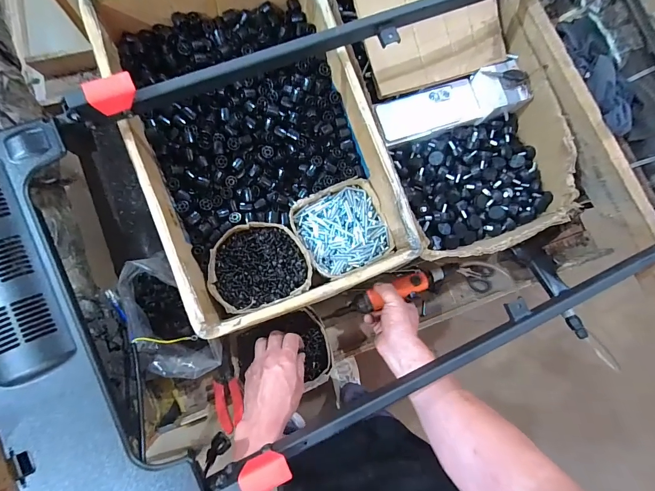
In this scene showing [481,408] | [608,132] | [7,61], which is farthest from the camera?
[608,132]

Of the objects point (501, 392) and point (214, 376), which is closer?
point (214, 376)

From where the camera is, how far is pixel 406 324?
0.56m

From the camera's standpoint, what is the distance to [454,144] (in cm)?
66.2

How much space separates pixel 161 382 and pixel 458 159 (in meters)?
0.71

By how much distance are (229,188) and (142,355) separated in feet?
0.99

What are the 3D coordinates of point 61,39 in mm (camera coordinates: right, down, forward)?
(-695, -539, 886)

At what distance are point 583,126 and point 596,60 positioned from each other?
0.378 feet

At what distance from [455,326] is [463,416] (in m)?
0.82

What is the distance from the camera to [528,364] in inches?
53.84

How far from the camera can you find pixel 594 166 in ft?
2.09

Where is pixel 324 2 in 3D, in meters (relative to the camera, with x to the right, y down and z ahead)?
(-0.005, -0.384, 0.536)

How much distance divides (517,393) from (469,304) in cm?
96.9

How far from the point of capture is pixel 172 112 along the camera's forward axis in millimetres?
584

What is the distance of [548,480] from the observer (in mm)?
342

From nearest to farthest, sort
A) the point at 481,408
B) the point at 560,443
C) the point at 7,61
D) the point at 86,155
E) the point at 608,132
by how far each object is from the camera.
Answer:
the point at 481,408 → the point at 7,61 → the point at 608,132 → the point at 86,155 → the point at 560,443

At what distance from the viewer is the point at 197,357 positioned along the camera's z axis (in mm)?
580

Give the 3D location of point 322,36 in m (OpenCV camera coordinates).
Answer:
(-0.007, -0.299, 0.484)

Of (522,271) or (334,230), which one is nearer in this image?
(334,230)

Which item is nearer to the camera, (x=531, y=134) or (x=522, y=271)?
(x=531, y=134)

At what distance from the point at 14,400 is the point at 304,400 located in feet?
3.41

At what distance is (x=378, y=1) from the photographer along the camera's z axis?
614 mm

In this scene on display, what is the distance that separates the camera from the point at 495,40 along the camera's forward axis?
63.7 centimetres
